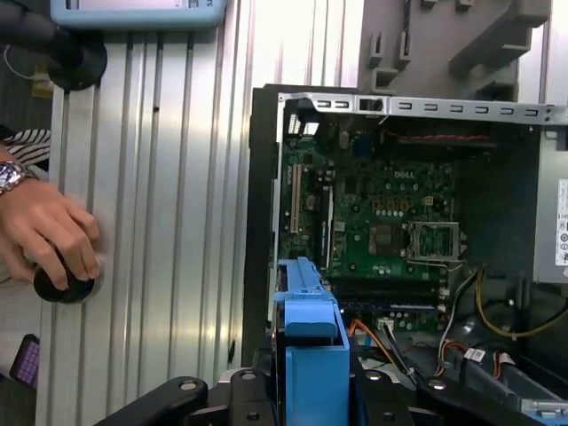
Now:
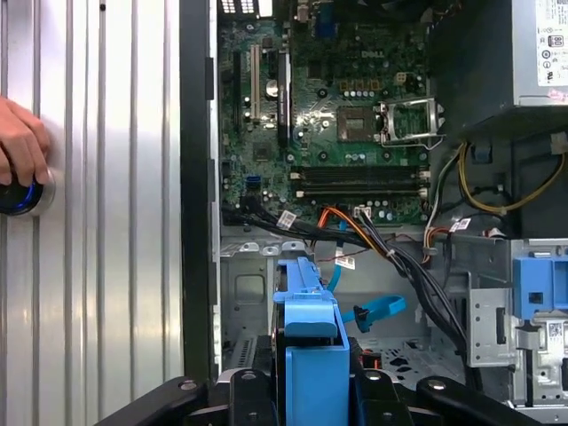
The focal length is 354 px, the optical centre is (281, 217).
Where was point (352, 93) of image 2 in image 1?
[383, 212]
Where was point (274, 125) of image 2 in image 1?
[310, 237]
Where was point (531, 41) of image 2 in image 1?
[552, 225]
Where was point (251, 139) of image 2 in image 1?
[288, 248]
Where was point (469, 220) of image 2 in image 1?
[483, 353]
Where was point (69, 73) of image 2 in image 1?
[122, 170]
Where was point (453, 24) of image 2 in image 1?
[482, 167]
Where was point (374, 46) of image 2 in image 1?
[406, 167]
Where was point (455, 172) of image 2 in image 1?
[472, 290]
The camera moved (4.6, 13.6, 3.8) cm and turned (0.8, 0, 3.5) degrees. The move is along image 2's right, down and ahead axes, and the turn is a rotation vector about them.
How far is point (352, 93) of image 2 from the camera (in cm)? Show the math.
Match in image 1: (383, 212)
Lens distortion: small
Corrected for the turn = (383, 212) rotated by (-0.8, 0, -3.5) degrees = (383, 211)
Disparity in y = 211 - 93 = 118 px
Pixels from centre = 211 - 217 = -6 px
Depth = (focal length * move down - pixels from centre * move ahead) / disparity = (354 * 13.6 - (-6) * 3.8) / 118 = (4814.4 - (-22.8)) / 118 = 4837.2 / 118 = 41.0 cm
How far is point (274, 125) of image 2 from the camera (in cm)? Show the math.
Match in image 1: (310, 237)
Lens distortion: small
Corrected for the turn = (310, 237) rotated by (-0.8, 0, -3.5) degrees = (311, 240)
Disparity in y = 240 - 125 = 115 px
Pixels from centre = 240 - 217 = 23 px
Depth = (focal length * move down - pixels from centre * move ahead) / disparity = (354 * 13.6 - 23 * 3.8) / 115 = (4814.4 - 87.4) / 115 = 4727 / 115 = 41.1 cm
